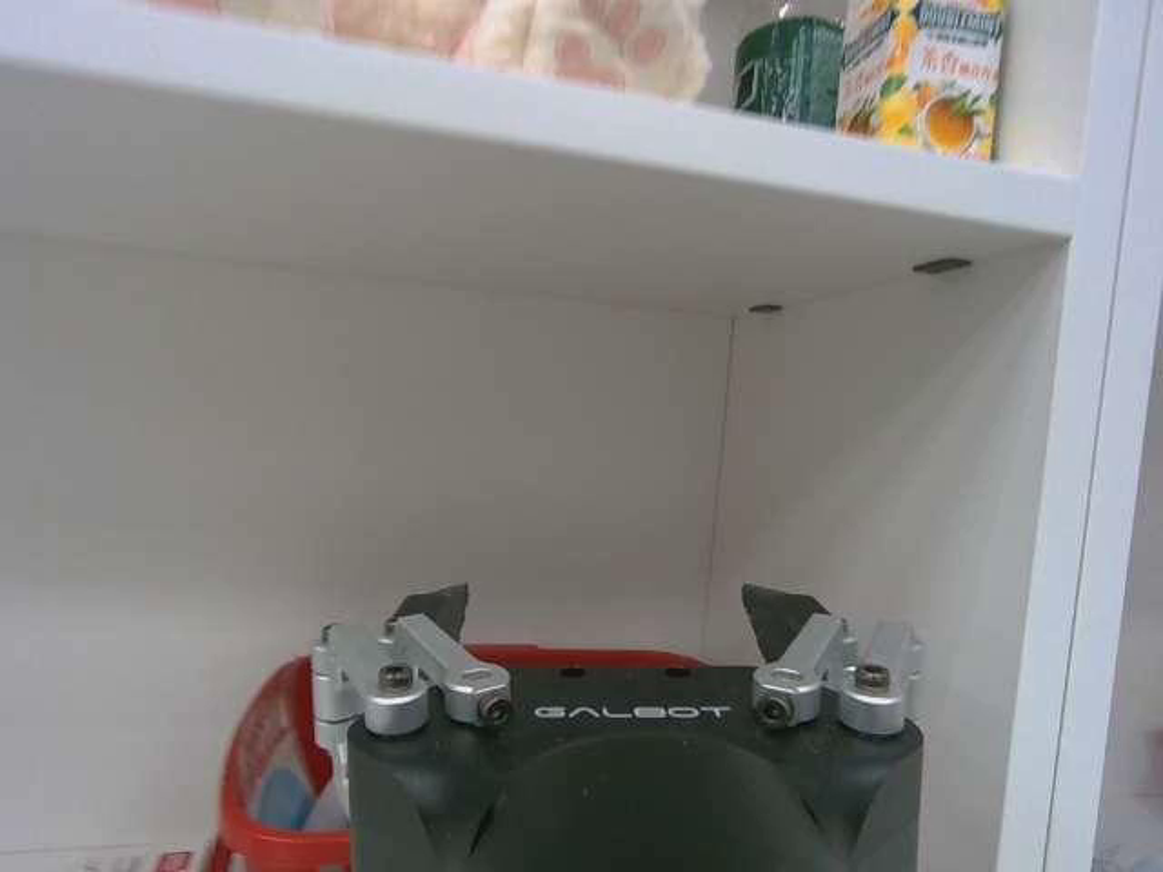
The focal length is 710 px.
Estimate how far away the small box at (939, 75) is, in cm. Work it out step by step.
Actual size ≈ 5.4 cm
Edge pixels: (841, 67), (998, 80)
Size in pixels = √((998 - 841)² + (80 - 67)²) = 158 px
Distance from the camera = focal length · actual size / size in pixels = 710 · 5.4 / 158 = 24.3 cm
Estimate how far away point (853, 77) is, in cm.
26.3
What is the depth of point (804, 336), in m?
0.366
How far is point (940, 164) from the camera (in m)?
0.205
